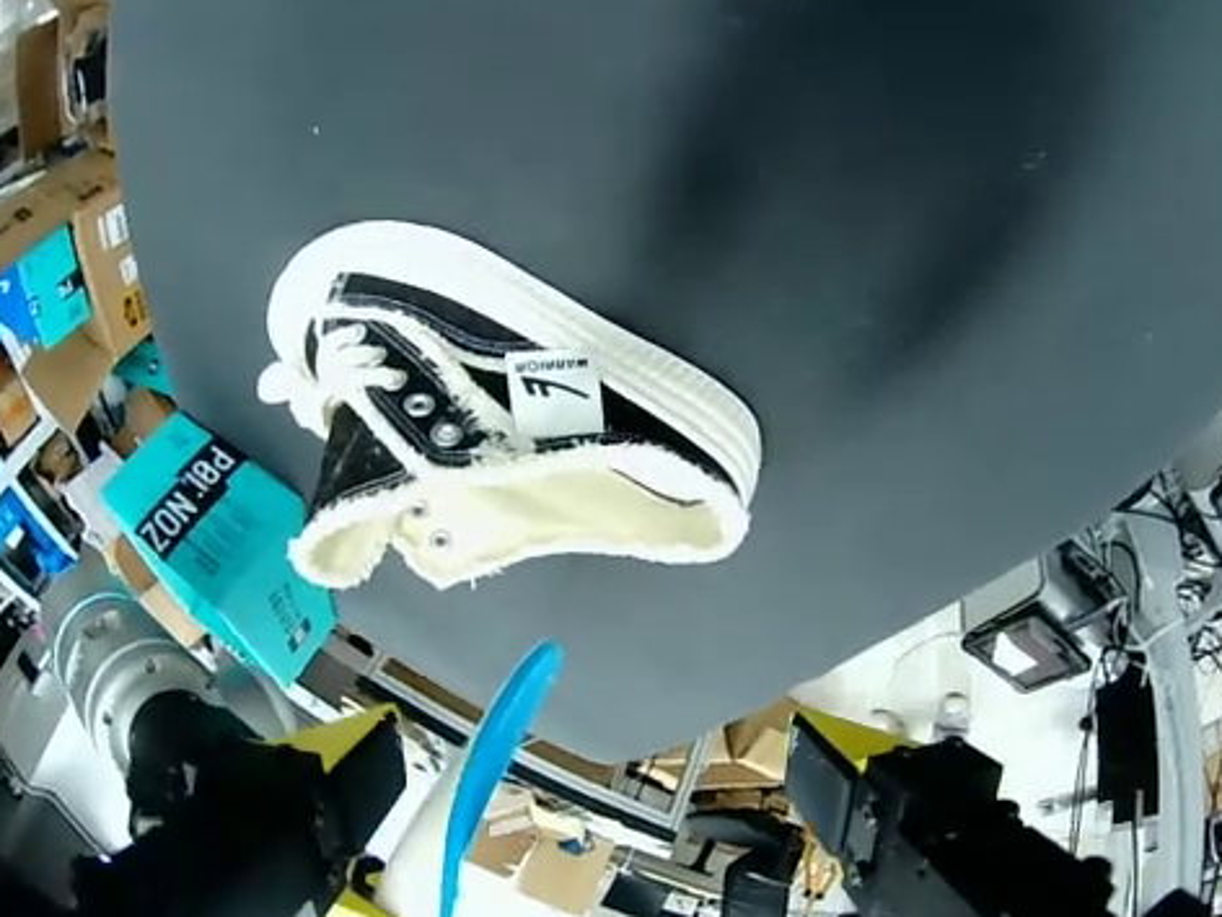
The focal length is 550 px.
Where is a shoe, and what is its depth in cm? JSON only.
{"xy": [503, 431], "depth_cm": 19.4}
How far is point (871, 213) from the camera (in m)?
0.147
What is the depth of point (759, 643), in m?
0.358
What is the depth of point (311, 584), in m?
0.619
